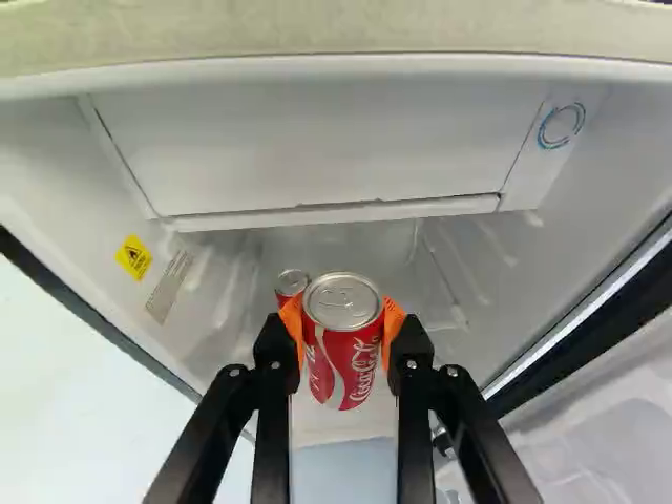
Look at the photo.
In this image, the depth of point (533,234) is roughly 0.282 m.
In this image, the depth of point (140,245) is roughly 0.213 m.
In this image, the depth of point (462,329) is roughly 0.440 m.
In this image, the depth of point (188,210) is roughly 0.217 m.
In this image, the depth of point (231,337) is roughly 0.382 m.
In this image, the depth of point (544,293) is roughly 0.280 m.
